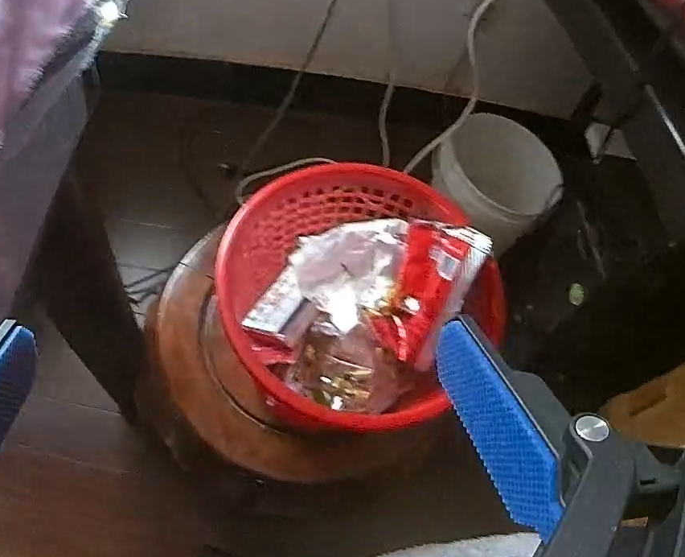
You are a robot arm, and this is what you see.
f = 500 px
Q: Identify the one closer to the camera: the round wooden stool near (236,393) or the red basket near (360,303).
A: red basket
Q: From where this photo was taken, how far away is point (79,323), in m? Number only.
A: 0.450
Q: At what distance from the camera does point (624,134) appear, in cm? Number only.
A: 54.8
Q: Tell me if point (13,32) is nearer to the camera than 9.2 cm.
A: No
